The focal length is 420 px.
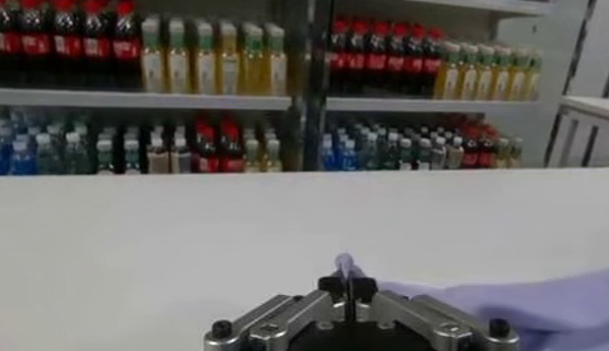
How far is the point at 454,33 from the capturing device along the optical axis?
1.776 meters

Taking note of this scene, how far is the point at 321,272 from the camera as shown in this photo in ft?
1.210

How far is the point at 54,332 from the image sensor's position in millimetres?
284

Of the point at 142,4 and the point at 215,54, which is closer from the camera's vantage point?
the point at 215,54

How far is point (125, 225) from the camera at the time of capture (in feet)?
1.362

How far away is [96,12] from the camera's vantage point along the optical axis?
1.147 m

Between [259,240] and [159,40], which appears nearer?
[259,240]

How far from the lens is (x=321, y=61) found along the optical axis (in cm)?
122.3

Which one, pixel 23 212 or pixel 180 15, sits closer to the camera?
pixel 23 212

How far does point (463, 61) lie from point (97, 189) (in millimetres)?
1358

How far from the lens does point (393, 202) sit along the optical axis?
1.666 feet

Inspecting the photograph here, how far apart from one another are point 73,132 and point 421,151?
3.780ft

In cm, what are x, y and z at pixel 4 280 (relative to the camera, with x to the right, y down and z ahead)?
(-23.0, 8.0, 32.8)

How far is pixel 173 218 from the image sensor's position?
435 millimetres

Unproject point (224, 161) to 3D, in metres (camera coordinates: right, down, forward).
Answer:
(-0.251, -0.044, 1.349)

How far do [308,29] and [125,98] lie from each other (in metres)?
0.546

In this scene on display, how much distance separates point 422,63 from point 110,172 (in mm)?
1061
